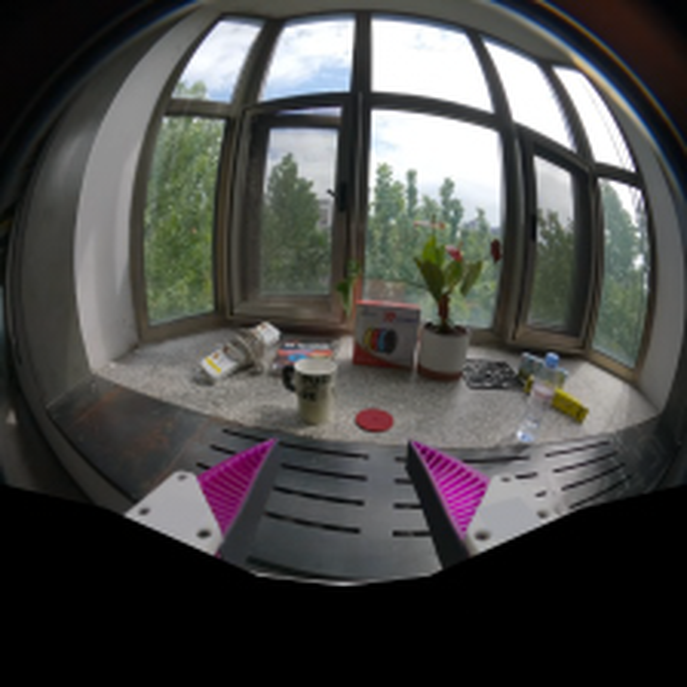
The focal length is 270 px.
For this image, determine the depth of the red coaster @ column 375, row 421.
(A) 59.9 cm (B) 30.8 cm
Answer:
A
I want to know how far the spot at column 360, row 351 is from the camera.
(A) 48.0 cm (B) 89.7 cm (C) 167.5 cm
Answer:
B
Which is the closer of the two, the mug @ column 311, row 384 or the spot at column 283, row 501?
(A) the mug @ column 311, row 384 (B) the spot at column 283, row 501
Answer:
B
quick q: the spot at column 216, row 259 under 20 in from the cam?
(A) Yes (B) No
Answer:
B
